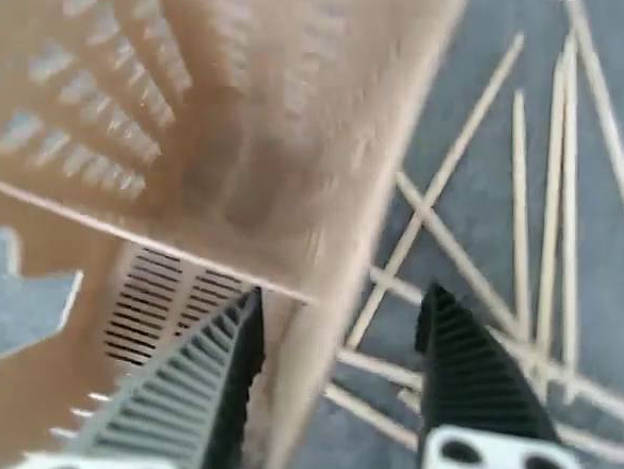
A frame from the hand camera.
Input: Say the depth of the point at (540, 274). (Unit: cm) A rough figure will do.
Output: About 25 cm
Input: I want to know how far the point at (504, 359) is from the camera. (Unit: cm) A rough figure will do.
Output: About 10 cm
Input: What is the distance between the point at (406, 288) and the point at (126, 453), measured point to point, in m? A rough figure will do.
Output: About 0.18 m
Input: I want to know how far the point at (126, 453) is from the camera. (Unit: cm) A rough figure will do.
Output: About 8 cm
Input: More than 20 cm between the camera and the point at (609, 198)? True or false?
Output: True
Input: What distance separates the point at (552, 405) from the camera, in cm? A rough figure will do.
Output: About 24 cm
